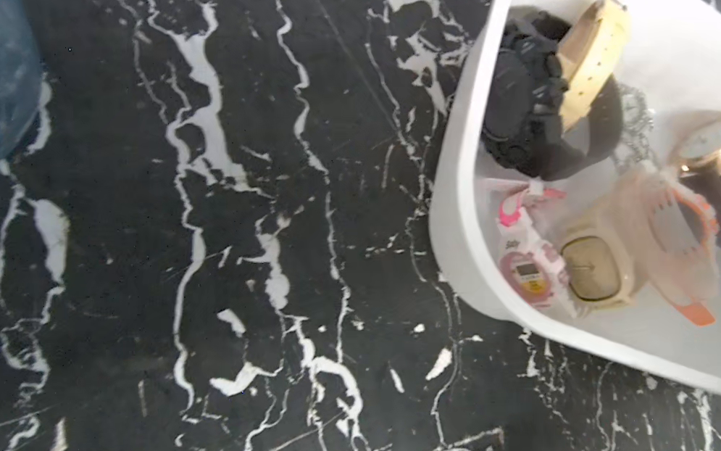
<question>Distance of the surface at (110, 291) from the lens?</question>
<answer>19.3 centimeters</answer>
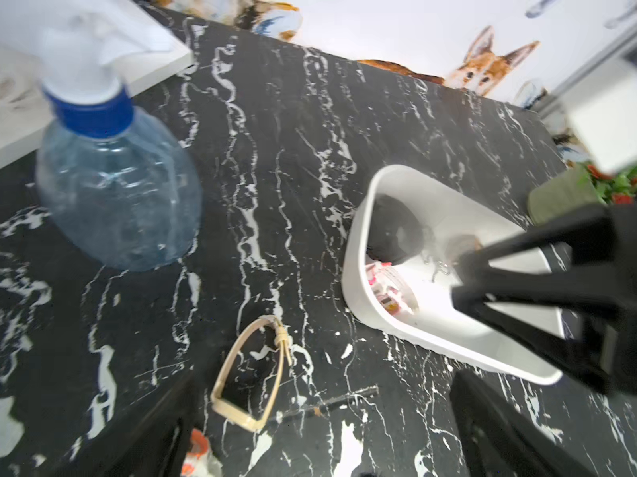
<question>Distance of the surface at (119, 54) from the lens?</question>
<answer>10.7 centimeters</answer>
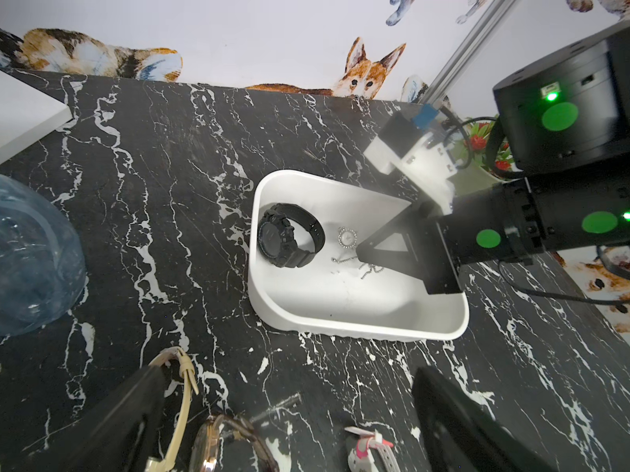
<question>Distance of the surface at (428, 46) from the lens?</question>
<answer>61.3 centimeters</answer>
